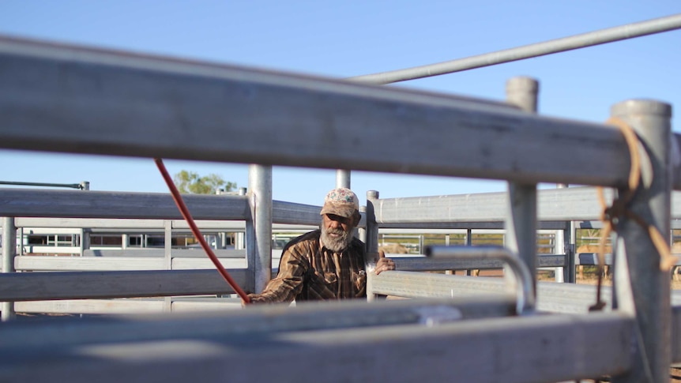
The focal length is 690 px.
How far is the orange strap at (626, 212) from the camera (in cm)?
126.4
